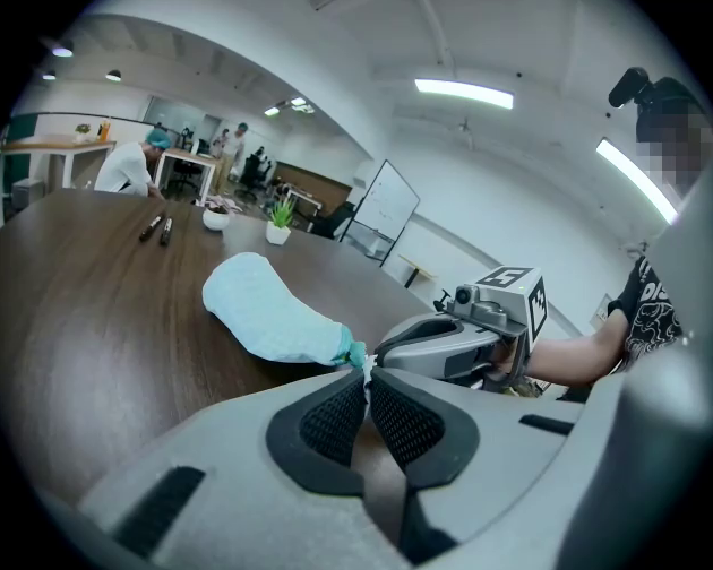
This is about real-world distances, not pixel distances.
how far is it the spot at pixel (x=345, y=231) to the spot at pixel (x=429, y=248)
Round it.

~1.5 meters.

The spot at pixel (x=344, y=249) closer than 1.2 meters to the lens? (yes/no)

Yes.

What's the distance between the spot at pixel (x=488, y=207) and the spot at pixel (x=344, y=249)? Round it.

~2.8 meters.

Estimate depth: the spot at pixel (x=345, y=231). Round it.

~2.2 meters.

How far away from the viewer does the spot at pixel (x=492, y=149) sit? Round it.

~1.9 meters.

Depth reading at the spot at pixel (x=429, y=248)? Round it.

~2.8 meters.

